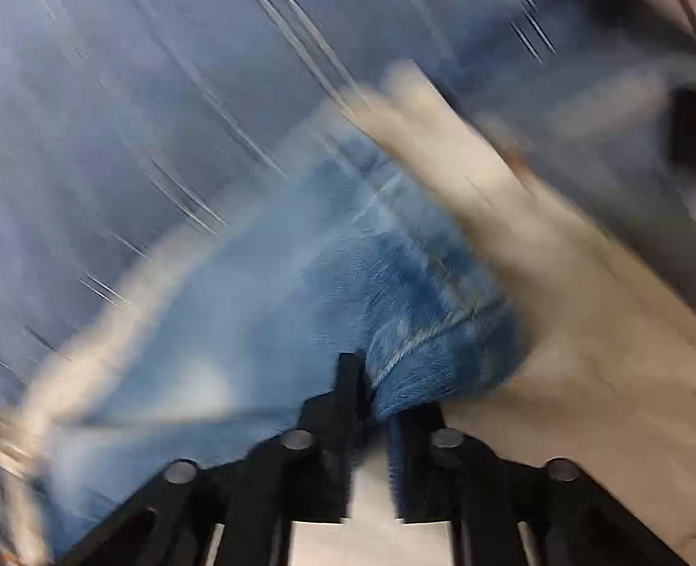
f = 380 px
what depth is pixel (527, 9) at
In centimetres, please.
Maybe 19.2 cm.
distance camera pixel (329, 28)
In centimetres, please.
Approximately 21.6 cm.
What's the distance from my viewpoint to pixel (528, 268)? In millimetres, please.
Depth: 133 mm.
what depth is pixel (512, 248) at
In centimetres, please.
Estimated at 13.9 cm.
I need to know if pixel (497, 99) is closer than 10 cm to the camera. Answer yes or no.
no
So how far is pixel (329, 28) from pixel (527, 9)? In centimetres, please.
About 14.0 cm.
